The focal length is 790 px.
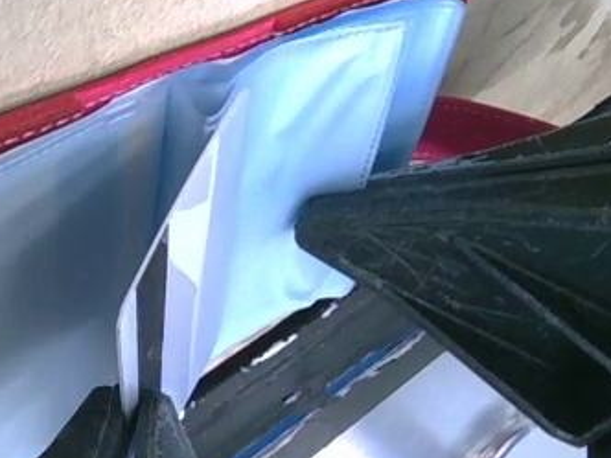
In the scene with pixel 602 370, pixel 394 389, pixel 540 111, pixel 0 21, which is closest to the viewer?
pixel 0 21

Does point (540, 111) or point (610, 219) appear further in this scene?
point (540, 111)

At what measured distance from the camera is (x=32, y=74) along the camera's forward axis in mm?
114

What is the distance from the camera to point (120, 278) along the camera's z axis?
0.157m

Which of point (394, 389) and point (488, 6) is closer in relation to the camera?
point (488, 6)

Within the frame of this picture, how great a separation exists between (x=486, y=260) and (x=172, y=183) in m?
0.073

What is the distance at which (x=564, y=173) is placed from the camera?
6.66 inches

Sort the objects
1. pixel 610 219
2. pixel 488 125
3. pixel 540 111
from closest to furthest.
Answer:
pixel 610 219, pixel 488 125, pixel 540 111

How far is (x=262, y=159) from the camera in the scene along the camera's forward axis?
165mm

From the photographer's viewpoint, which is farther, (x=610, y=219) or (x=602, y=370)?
(x=602, y=370)

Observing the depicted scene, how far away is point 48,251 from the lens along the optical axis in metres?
0.135

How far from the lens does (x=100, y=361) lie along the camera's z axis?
170mm

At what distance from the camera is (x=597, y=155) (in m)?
0.172

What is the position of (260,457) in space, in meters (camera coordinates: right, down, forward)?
(-0.017, 0.085, 0.293)

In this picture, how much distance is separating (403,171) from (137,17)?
8.2cm

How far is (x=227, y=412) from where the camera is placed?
0.823ft

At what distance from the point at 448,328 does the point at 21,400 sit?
0.099 meters

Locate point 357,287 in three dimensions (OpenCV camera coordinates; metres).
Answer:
(0.016, 0.020, 0.268)

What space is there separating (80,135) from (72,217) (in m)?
0.017

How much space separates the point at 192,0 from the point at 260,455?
0.661ft

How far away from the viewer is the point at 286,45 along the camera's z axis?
0.489ft

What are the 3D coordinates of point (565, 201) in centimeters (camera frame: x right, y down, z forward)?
(4.9, -0.5, 16.3)

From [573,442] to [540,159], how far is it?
2.54 inches
